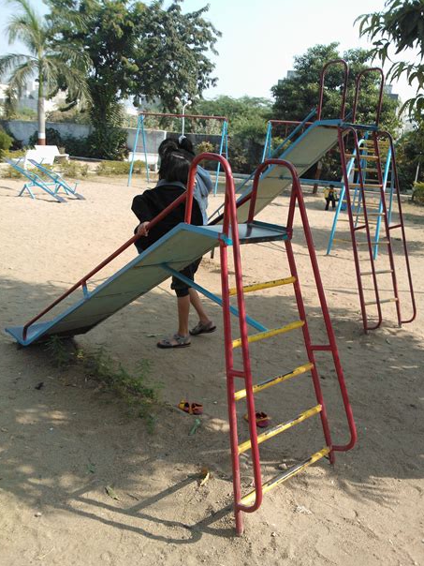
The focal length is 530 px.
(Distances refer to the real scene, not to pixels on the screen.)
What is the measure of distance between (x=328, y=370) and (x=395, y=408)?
2.00 ft

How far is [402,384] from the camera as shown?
3.91 meters

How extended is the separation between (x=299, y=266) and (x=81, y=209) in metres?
5.08

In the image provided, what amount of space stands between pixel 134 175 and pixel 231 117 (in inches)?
1164

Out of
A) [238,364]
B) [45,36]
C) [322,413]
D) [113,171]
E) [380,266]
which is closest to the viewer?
[322,413]

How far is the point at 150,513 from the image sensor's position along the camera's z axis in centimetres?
240

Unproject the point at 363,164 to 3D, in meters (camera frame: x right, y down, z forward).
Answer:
(2.60, -2.03, 9.07)

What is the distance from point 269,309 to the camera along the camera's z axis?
539 cm

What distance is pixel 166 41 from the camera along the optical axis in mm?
28135

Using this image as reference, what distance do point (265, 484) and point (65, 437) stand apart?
1.13 metres

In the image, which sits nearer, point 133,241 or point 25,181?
point 133,241

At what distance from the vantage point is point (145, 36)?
93.9ft

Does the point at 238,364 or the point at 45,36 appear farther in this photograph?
the point at 45,36

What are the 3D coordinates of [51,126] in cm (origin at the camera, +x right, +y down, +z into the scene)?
(-856, -839, 2843)

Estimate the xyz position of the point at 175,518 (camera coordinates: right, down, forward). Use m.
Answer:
(-0.16, 1.05, 2.38)

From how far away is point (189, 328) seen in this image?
15.5ft

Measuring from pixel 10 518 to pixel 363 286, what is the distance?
17.3 feet

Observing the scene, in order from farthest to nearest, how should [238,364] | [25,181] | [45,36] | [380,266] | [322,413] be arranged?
[45,36] → [25,181] → [380,266] → [238,364] → [322,413]

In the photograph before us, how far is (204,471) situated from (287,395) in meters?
1.09

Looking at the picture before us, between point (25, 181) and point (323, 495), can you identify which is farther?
point (25, 181)

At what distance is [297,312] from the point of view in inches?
210

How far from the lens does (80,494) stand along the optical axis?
8.16 ft

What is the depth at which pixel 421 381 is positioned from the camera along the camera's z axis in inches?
157
